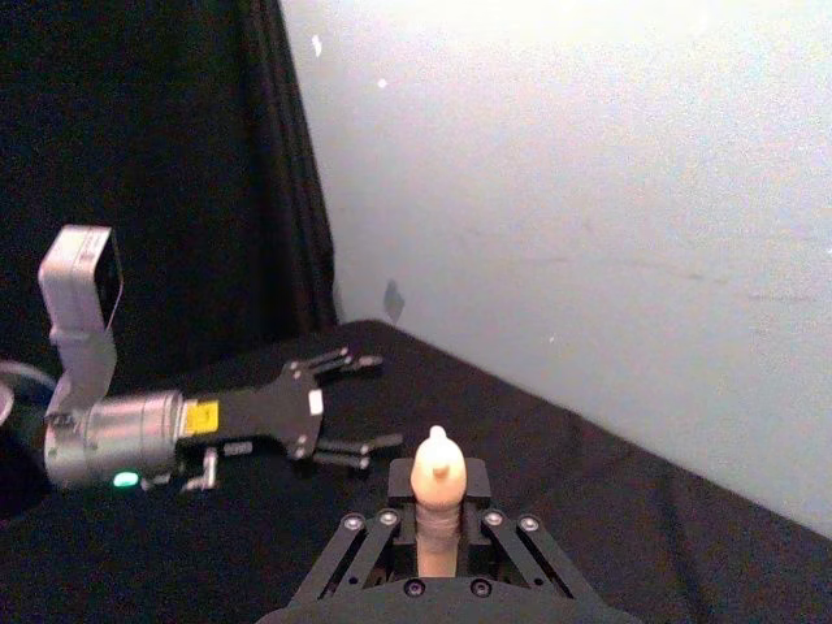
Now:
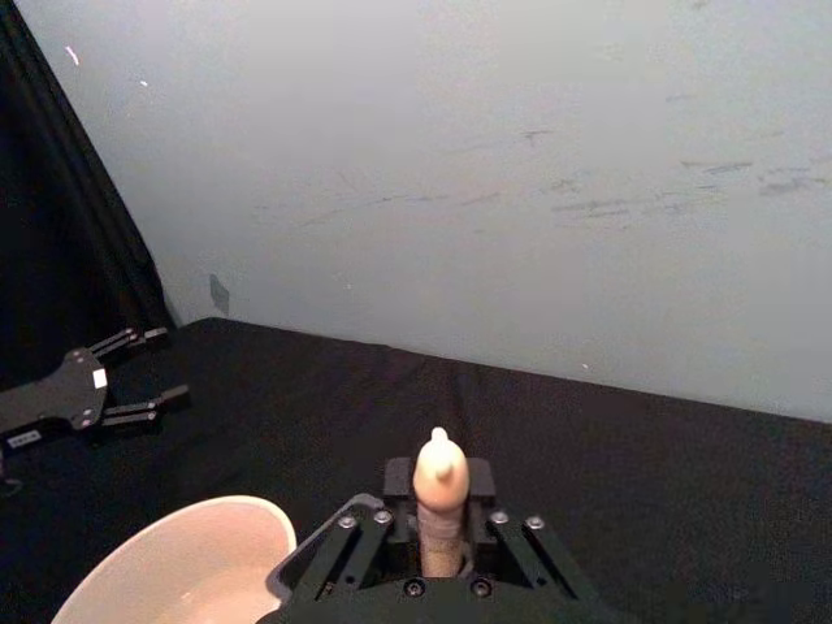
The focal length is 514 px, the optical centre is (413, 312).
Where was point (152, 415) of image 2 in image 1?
[364, 463]
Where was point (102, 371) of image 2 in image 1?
[318, 394]
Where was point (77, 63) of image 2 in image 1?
[318, 53]
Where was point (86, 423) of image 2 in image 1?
[300, 453]
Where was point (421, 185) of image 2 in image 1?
[694, 260]
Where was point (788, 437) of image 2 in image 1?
out of view
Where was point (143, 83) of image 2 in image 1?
[380, 84]
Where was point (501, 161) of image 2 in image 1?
[830, 263]
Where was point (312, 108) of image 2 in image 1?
[574, 146]
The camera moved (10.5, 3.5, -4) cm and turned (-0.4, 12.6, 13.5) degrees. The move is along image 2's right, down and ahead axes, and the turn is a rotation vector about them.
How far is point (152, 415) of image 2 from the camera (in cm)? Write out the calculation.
Same point in image 1: (364, 463)
Lens distortion: small
Corrected for the turn = (364, 463) rotated by (0.4, -12.6, -13.5) degrees = (285, 486)
Disparity in x = 285 - 152 = 133 px
Pixels from centre = 285 - 413 = -128 px
Depth = (focal length · move right - pixels from centre · move ahead) / disparity = (514 · 10.5 - (-128) · (-4)) / 133 = (5397 - 512) / 133 = 4885 / 133 = 36.7 cm
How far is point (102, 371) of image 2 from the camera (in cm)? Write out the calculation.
Same point in image 1: (318, 394)
Lens distortion: small
Corrected for the turn = (318, 394) rotated by (0.4, -12.6, -13.5) degrees = (219, 430)
Disparity in x = 219 - 102 = 117 px
Pixels from centre = 219 - 413 = -194 px
Depth = (focal length · move right - pixels from centre · move ahead) / disparity = (514 · 10.5 - (-194) · (-4)) / 117 = (5397 - 776) / 117 = 4621 / 117 = 39.5 cm
